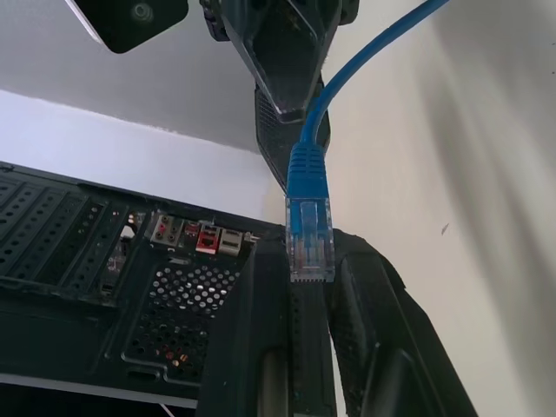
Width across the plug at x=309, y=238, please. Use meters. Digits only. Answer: 0.011
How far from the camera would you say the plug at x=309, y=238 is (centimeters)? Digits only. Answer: 8.1
